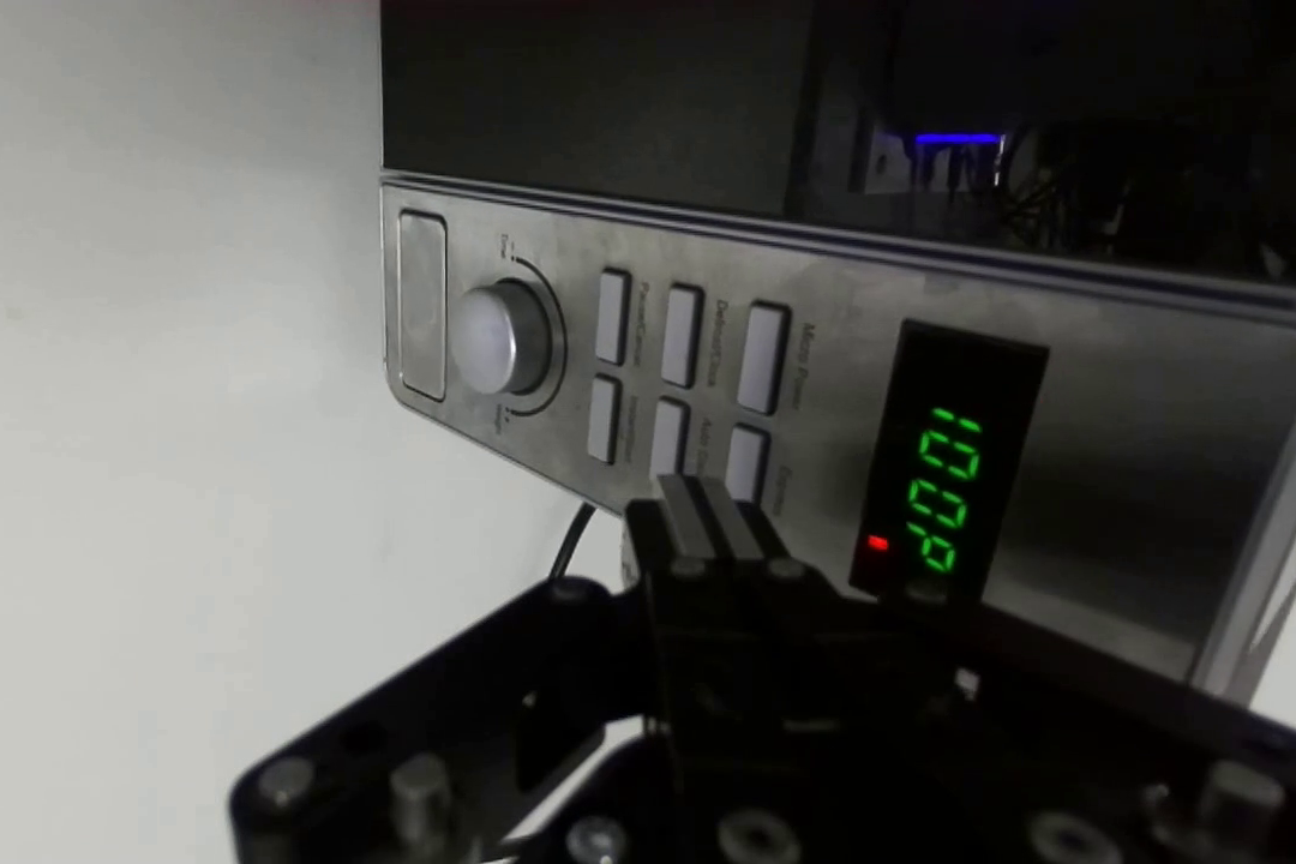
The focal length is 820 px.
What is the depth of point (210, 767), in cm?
31.5
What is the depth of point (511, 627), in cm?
11.4
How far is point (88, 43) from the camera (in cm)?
22.1
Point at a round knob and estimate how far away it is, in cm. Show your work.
Position in the image: (499, 340)
Edge pixels: (494, 284), (511, 393)
Span in pixels = √((511 - 494)² + (393 - 284)²) = 110 px
True span ≈ 3.0 cm
Depth = focal length · true span / span in pixels = 820 · 3.0 / 110 = 22.4 cm
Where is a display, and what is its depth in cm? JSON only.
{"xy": [949, 469], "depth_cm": 14.8}
